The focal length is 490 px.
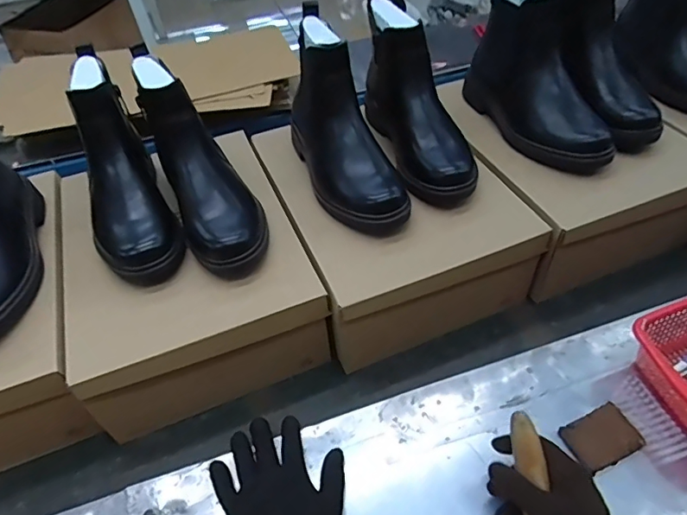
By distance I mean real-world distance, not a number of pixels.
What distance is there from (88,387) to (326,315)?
0.778ft

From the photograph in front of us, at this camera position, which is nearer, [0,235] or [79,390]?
[79,390]

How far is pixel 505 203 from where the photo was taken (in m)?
0.577

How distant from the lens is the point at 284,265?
0.533 meters

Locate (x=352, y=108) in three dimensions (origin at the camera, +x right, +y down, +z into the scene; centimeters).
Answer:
(1.0, -17.1, 56.6)

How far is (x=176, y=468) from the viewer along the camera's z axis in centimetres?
50.2

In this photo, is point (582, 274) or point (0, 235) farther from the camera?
point (582, 274)

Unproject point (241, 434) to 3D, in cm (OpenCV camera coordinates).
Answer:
(-10.5, 18.3, 51.2)

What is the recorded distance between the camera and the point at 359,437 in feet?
1.667

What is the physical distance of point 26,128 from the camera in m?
0.850

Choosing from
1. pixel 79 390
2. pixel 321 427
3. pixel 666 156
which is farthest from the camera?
pixel 666 156

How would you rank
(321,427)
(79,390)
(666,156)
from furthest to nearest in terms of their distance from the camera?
(666,156)
(321,427)
(79,390)

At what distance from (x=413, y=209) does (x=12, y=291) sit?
1.440 feet

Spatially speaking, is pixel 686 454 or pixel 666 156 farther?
pixel 666 156

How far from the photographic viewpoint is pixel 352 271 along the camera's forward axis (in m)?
0.532

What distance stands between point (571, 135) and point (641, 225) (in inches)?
5.71

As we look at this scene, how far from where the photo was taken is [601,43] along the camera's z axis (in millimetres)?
624

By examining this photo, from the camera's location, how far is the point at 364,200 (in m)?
0.554

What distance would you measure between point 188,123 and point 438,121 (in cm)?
28.9

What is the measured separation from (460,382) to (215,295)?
0.281m

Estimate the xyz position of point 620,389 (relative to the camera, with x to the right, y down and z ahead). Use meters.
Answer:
(0.294, 0.140, 0.526)

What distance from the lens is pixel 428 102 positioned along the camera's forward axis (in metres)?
0.592

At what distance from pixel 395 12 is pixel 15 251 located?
1.659 ft
